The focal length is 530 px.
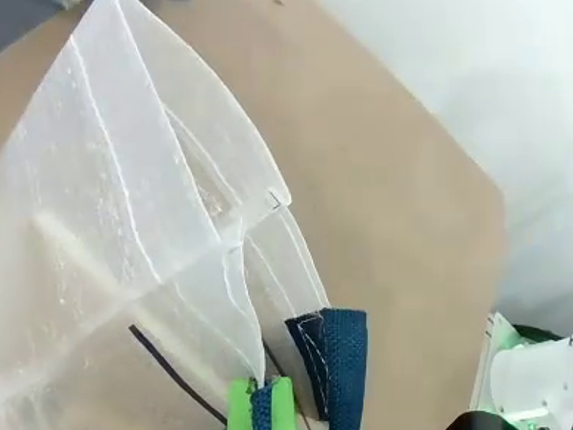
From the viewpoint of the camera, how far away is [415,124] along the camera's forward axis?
0.73 metres

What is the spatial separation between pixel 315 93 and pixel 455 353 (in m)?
0.34

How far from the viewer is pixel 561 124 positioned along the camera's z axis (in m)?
1.18

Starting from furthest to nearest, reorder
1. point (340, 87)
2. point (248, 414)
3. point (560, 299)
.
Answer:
1. point (560, 299)
2. point (340, 87)
3. point (248, 414)

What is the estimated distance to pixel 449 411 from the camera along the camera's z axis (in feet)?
1.72

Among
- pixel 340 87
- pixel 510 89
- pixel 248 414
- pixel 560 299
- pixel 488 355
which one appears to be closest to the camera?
pixel 248 414

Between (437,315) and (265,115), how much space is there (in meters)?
0.29

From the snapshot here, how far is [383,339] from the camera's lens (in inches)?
20.20

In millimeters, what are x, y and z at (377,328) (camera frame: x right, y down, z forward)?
(90, 112, 514)

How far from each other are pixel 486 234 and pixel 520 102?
62.1 cm

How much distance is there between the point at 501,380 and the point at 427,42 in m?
0.77

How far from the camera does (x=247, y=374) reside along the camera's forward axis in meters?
0.16

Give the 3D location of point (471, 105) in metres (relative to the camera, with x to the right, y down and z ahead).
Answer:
(0.452, -0.277, 1.247)

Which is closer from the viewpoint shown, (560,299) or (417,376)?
(417,376)

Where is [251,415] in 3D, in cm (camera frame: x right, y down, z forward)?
(-0.9, 5.2, 13.2)

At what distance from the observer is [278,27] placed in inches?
25.39

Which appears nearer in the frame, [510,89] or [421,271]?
[421,271]

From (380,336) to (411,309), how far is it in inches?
2.51

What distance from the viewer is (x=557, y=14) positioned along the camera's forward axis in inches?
39.47

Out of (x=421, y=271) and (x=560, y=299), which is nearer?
(x=421, y=271)

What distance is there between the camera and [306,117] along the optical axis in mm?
596

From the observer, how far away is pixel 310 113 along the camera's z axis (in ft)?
1.98

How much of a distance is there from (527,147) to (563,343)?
0.67m
